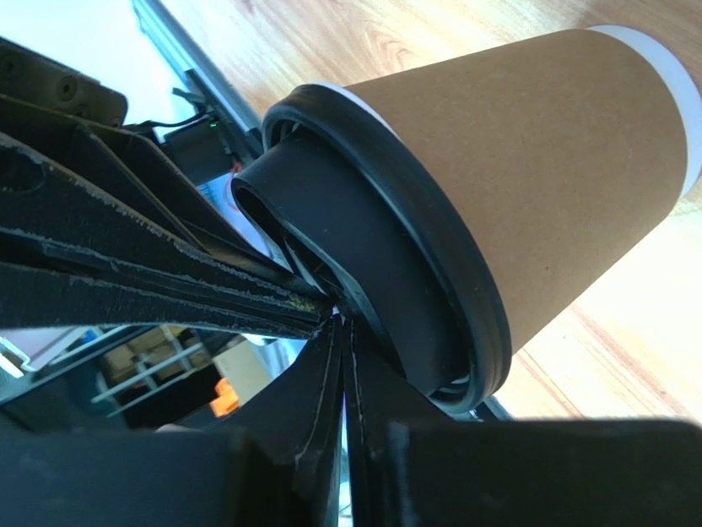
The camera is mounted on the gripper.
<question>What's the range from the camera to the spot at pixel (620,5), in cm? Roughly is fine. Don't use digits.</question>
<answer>Fifteen centimetres.</answer>
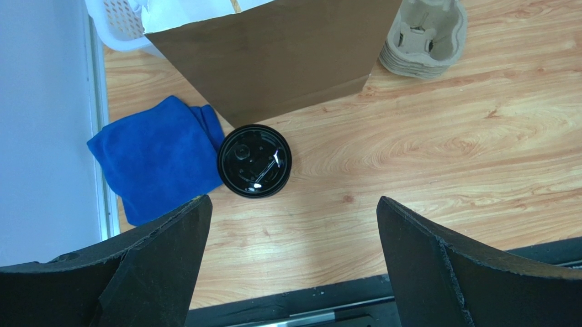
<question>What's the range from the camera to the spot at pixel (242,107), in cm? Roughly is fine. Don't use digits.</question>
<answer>Thirty-eight centimetres.</answer>
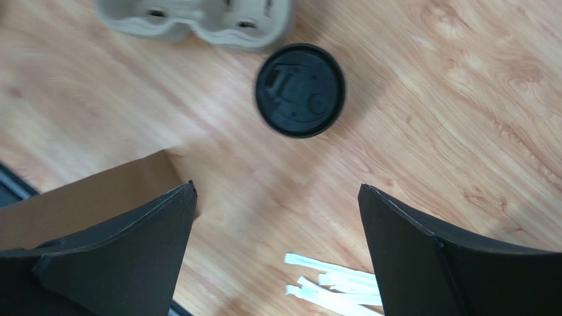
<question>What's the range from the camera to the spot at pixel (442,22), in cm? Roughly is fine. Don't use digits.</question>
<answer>Thirty-two centimetres.</answer>
